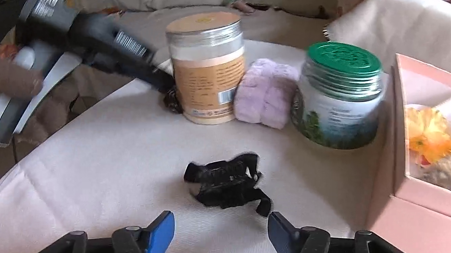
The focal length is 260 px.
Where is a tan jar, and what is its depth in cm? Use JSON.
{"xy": [208, 69], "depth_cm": 21.8}
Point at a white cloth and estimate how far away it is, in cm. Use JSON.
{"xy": [80, 165], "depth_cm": 24.3}
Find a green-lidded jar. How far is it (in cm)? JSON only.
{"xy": [341, 93], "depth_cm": 17.2}
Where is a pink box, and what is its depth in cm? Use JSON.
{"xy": [420, 219], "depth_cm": 11.3}
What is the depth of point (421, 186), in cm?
10.3
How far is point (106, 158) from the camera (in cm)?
24.5
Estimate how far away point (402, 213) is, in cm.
12.0
